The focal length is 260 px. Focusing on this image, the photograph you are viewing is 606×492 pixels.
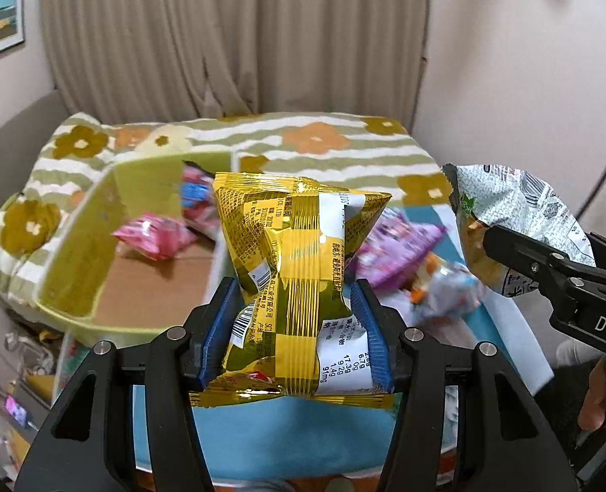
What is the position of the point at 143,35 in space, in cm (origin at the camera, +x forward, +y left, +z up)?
(83.0, 82.3, 106.6)

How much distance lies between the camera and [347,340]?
0.276 feet

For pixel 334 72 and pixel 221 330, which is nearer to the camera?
pixel 221 330

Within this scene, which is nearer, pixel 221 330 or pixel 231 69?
pixel 221 330

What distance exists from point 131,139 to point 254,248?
1.344 m

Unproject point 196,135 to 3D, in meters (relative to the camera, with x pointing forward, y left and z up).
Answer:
(1.082, 0.501, 0.511)

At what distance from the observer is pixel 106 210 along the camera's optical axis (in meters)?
0.373

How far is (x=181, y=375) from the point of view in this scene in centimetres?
6.2

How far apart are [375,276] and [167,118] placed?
57.53 inches

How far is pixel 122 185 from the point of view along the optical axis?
41.0cm

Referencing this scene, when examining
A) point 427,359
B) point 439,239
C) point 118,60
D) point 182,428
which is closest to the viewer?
point 182,428

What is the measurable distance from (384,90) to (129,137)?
1447 mm

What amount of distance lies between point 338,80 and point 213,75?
0.688 metres

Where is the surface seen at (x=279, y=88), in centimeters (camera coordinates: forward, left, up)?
(123.6, 12.6, 85.2)

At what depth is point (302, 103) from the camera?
131.9 cm

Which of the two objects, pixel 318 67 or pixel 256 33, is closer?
pixel 256 33

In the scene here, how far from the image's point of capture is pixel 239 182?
10.8 cm

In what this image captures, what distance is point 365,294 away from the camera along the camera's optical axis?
3.99 inches

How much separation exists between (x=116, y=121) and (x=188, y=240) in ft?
4.353

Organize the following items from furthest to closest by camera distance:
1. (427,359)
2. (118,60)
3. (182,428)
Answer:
(118,60)
(427,359)
(182,428)

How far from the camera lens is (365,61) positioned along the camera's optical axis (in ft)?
3.877

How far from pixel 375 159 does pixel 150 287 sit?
0.976m

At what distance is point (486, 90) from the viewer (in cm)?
74.3
